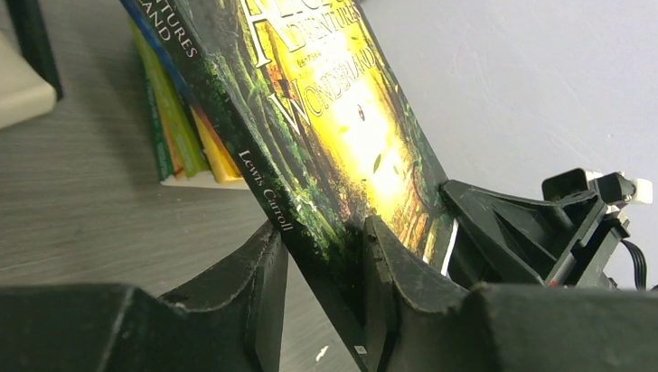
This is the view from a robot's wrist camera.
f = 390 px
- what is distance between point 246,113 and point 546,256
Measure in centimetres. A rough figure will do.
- That's roughly 21 cm.
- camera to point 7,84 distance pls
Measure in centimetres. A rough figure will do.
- Around 31 cm.
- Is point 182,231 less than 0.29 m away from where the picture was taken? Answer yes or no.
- No.
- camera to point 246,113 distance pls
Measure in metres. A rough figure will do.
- 0.11 m or so.
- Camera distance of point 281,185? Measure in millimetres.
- Approximately 115 mm.
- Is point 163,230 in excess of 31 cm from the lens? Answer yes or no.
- Yes.
